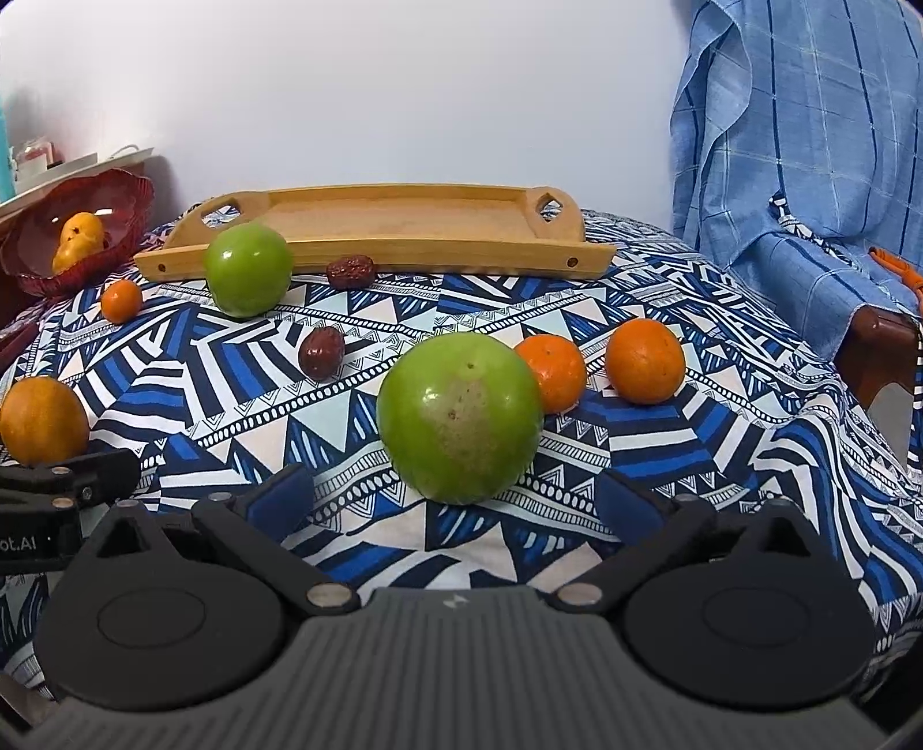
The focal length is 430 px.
The green fruit at pixel (460, 404) measures 51 mm across.
Measured from the camera, the farther of the small orange fruit at pixel (555, 360) and the green fruit at pixel (460, 404) is the small orange fruit.
The distance from the camera to the tray at pixel (450, 217) is 404 mm.
